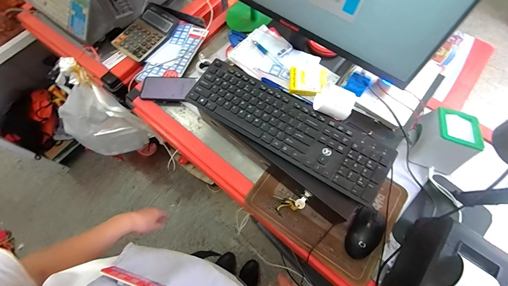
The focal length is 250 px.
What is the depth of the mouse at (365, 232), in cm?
52.0
